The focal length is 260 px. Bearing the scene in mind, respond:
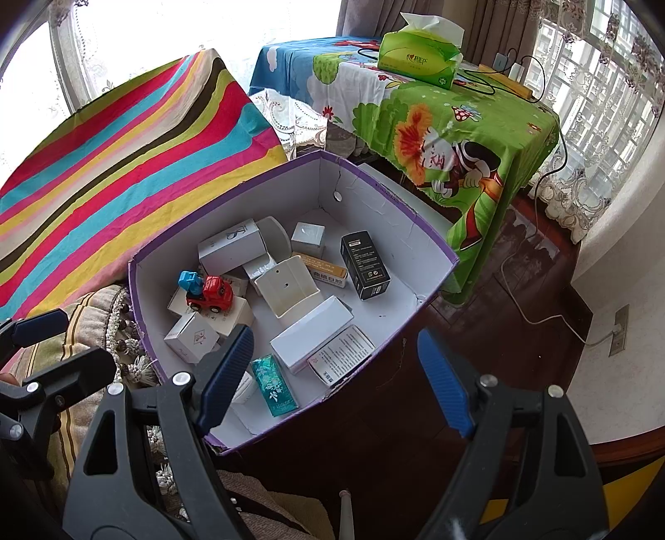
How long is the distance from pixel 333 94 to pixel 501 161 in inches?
13.44

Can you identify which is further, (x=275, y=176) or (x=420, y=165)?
(x=420, y=165)

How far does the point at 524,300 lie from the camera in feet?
2.997

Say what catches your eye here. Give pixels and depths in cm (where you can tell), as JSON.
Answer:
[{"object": "purple-edged cardboard box", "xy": [399, 216], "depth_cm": 30.7}, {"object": "cartoon-print table", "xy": [457, 137], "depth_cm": 29.8}, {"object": "striped cloth", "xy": [125, 158]}, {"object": "black carton", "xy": [366, 266], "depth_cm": 33.1}, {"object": "teal pack", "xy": [274, 380], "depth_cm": 25.7}, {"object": "green tissue pack", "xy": [420, 58], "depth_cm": 31.1}]

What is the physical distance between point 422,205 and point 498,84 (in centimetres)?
50.1

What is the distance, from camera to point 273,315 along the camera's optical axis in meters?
0.326

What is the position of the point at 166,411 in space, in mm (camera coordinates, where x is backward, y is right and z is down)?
(-53, -51, 46)

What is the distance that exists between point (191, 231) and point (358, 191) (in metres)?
0.229

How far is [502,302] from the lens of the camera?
35.92 inches

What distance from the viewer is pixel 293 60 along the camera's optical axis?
0.452m

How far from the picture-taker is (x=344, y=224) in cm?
41.1

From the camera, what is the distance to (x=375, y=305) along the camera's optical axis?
343 millimetres

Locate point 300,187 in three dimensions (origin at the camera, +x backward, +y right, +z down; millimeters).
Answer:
(-372, -55, -105)

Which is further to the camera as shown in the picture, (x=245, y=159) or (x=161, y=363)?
(x=245, y=159)

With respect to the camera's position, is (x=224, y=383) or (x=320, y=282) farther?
(x=320, y=282)

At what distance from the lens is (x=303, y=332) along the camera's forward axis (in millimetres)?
254

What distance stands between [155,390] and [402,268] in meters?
0.326

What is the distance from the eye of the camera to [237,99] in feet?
1.165
